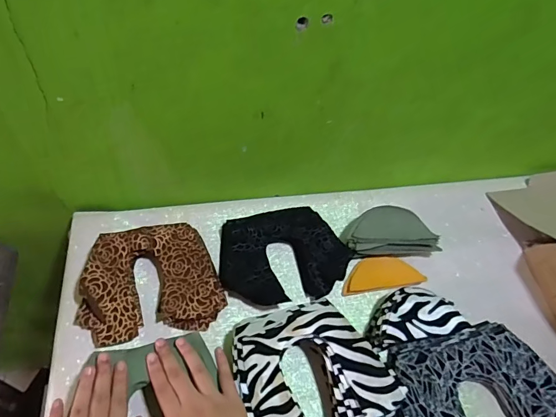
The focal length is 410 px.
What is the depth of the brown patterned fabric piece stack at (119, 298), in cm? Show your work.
Opposite edges: (77, 290), (224, 290)
Real size ≈ 18.9 cm
Size in the image = 224 - 77 = 147 px
Depth = focal length · real size / size in the image = 410 · 18.9 / 147 = 52.7 cm
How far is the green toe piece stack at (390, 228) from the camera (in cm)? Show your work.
Opposite edges: (339, 236), (439, 236)
Real size ≈ 13.7 cm
Size in the image = 439 - 339 = 100 px
Depth = focal length · real size / size in the image = 410 · 13.7 / 100 = 56.2 cm
